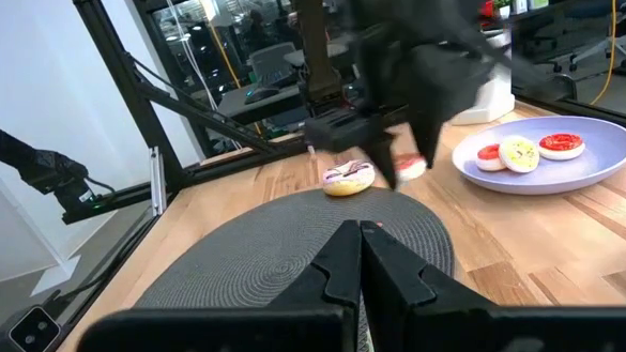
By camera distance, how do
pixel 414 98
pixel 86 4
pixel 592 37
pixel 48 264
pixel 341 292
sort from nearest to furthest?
pixel 341 292 < pixel 414 98 < pixel 86 4 < pixel 48 264 < pixel 592 37

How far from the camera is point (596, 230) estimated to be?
0.302 meters

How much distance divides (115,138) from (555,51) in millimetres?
4231

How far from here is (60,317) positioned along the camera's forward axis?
0.460 m

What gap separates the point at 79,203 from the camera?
31.78 inches

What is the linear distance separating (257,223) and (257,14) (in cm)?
332.5

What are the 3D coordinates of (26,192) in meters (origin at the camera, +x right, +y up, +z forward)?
(-2.033, -0.114, 2.552)

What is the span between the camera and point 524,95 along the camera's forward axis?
633mm

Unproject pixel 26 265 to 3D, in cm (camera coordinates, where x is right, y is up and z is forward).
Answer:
(-213.5, -67.0, 268.2)

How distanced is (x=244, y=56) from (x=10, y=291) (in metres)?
2.694

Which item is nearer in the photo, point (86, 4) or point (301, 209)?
point (301, 209)

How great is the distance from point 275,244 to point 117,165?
3.036 m

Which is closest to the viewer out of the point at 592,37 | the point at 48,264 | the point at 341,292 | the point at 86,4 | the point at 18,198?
the point at 341,292

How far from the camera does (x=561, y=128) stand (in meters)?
0.463

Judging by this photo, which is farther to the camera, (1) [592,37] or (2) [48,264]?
(1) [592,37]

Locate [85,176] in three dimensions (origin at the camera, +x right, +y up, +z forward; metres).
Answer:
(-0.528, 0.000, 0.830)

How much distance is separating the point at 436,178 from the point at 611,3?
2.733m

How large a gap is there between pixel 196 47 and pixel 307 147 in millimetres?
3152

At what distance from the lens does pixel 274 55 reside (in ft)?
11.305

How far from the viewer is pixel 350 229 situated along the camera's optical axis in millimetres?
97

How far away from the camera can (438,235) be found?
0.363 metres

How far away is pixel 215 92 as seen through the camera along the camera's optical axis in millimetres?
3558

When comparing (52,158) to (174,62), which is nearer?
(52,158)
